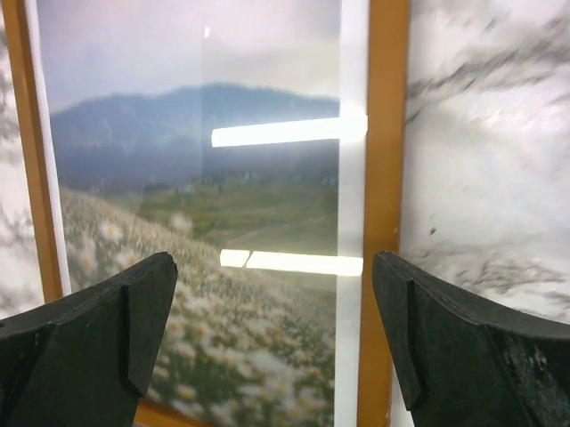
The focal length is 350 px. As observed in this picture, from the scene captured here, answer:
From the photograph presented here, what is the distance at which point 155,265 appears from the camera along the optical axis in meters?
0.127

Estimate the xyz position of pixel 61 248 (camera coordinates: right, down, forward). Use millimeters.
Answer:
(-218, 32, 334)

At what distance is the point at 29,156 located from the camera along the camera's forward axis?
0.323 metres

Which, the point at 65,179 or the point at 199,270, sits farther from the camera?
the point at 65,179

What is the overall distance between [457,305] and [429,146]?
138 millimetres

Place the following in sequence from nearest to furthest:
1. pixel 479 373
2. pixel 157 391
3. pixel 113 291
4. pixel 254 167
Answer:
pixel 479 373
pixel 113 291
pixel 254 167
pixel 157 391

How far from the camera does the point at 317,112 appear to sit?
223mm

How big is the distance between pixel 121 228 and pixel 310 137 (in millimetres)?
184

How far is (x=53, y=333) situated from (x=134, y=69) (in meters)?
0.259

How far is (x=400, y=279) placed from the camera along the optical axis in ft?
0.379

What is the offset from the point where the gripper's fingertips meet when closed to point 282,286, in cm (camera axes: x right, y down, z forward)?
(0.3, 3.1, 10.3)

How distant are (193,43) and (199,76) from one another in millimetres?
24

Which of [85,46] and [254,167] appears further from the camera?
[85,46]

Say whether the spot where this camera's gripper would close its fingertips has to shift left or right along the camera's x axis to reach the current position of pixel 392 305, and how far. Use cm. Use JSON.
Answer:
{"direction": "right", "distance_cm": 4.4}

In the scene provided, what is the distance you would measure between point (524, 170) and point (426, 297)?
0.449 ft

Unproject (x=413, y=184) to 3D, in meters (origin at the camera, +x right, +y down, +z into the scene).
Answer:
(0.076, -0.019, 0.210)

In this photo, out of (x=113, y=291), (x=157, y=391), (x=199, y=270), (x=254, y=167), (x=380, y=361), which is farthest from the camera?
(x=157, y=391)

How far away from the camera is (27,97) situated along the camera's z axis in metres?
0.307

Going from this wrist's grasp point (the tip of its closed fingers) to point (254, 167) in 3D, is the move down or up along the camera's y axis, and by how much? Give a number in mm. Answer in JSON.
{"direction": "up", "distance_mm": 53}

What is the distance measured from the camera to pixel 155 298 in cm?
12.6

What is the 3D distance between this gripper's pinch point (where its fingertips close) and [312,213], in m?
0.086

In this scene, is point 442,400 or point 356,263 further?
point 356,263

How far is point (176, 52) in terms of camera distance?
0.846 ft

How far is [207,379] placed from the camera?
11.44 inches

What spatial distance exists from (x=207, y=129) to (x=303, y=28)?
0.097 metres

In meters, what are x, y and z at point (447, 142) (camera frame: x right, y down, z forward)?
(0.091, -0.041, 0.198)

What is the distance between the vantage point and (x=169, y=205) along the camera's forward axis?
27.9 centimetres
